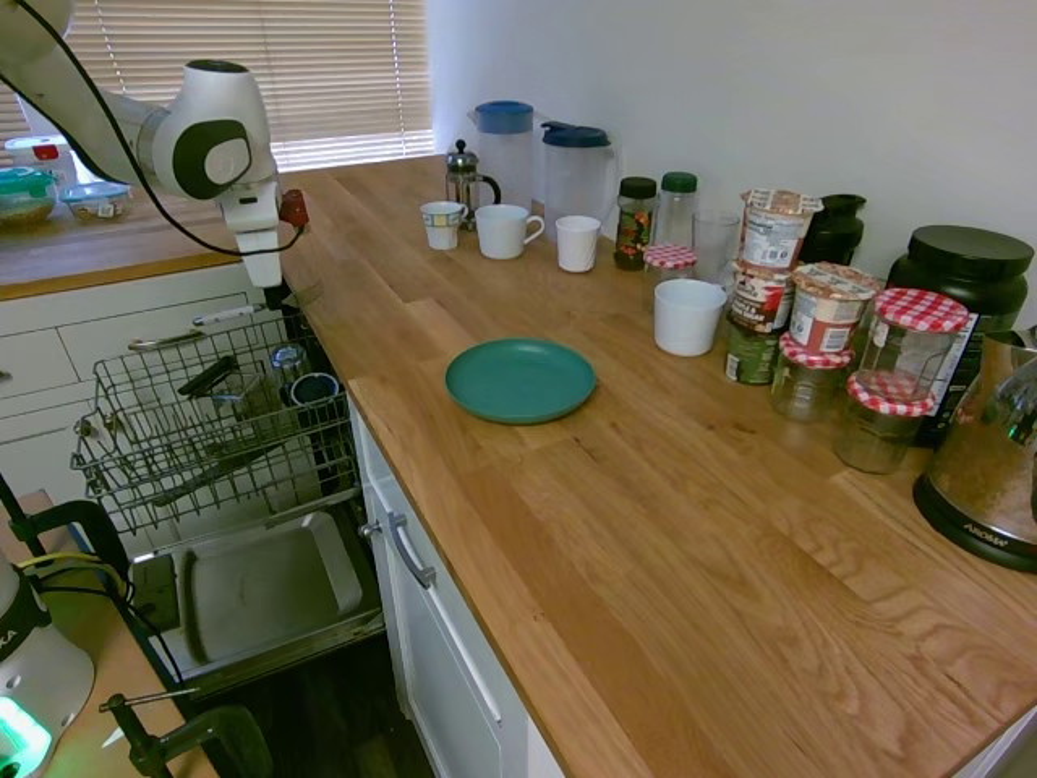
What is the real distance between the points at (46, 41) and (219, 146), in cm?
19.9
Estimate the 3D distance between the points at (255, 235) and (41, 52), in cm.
29.6
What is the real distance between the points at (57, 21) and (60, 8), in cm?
1.1
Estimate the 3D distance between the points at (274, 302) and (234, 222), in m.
0.192
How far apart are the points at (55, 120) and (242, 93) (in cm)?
19.3
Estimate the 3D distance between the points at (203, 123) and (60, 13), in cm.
18.6
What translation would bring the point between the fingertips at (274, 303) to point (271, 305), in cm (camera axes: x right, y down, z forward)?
-0.1, 0.4, -1.0
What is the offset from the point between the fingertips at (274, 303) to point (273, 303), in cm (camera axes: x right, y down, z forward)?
0.2, 0.2, -1.1
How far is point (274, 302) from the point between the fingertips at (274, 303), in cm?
1.4
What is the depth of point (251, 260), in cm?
81.4
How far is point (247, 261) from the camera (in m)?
0.813
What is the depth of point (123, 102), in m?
0.716
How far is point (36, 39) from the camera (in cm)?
51.6
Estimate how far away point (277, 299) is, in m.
0.960
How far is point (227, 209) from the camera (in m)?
0.792
